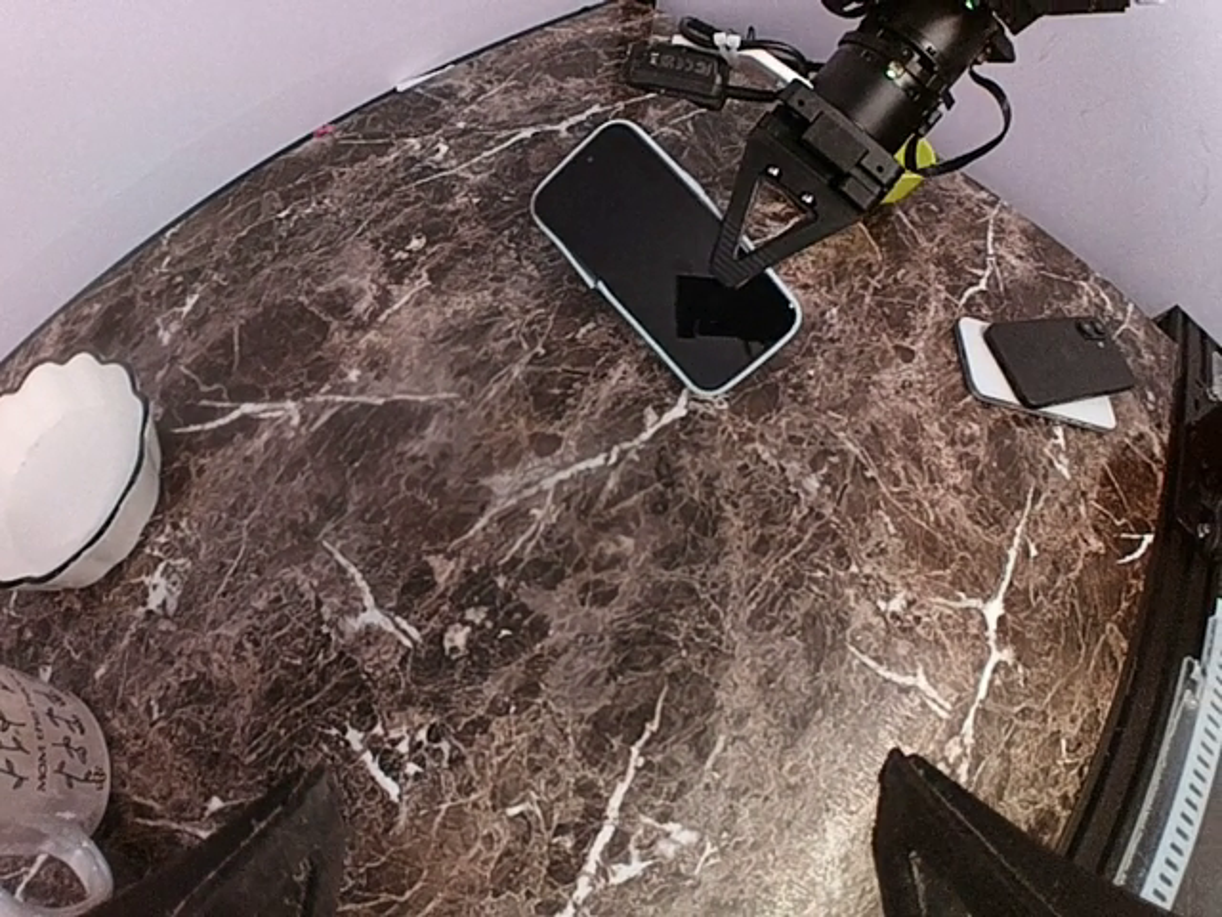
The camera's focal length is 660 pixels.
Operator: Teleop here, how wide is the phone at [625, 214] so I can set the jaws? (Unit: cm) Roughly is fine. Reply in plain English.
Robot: About 8 cm across.
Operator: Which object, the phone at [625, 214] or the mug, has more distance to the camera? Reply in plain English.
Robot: The phone is further.
